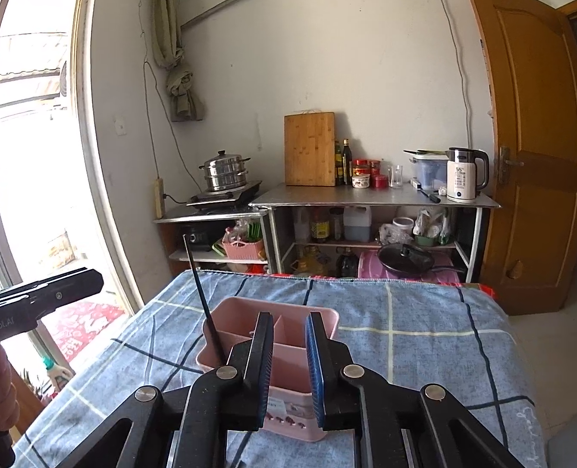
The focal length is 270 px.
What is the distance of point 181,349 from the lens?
0.42m

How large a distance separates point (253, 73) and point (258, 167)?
0.64 m

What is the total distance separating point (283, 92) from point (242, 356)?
1.67 m

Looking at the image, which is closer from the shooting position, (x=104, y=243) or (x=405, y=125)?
(x=104, y=243)

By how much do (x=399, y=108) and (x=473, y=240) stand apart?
835 mm

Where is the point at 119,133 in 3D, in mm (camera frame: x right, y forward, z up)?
(-918, 1169, 572)

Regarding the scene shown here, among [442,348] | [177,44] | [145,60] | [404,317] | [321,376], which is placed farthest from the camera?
[177,44]

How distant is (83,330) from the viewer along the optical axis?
1.46 m

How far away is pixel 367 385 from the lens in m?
0.07

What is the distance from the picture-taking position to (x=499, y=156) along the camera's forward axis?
0.93m

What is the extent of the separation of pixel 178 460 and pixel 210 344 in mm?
272

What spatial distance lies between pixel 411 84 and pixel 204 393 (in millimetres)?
1659

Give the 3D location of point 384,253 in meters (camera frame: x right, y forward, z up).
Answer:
(0.501, 1.317, -0.095)

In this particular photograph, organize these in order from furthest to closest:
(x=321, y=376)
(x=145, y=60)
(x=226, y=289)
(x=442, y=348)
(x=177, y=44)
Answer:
(x=177, y=44) → (x=145, y=60) → (x=226, y=289) → (x=442, y=348) → (x=321, y=376)

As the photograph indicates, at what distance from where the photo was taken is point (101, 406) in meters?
0.28

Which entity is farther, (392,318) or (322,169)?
(322,169)

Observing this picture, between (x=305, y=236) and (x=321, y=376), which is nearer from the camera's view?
(x=321, y=376)

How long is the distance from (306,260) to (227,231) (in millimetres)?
515

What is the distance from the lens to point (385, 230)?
145.8cm

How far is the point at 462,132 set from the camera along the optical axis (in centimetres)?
123.6

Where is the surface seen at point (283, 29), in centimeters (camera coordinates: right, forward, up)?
(-2.9, 130.6, 130.3)

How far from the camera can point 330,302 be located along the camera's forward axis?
508 millimetres

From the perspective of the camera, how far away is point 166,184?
5.050 feet
